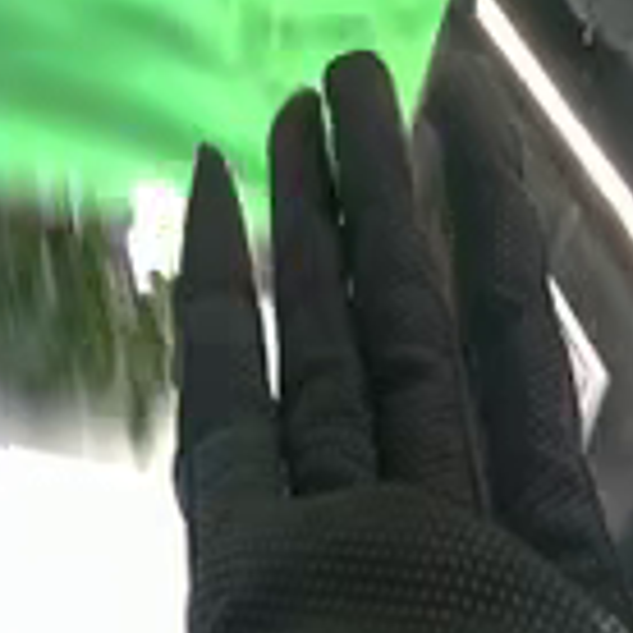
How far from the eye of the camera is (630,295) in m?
1.837

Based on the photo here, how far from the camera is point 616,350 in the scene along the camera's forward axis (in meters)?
1.882

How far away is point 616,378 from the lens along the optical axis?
6.185 ft

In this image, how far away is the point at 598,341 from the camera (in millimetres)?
1941

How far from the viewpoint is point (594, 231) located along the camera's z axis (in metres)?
1.959

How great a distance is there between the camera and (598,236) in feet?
6.365

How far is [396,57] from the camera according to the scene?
140.1 centimetres

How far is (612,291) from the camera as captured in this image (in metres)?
1.896

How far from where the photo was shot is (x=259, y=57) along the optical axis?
4.278 feet
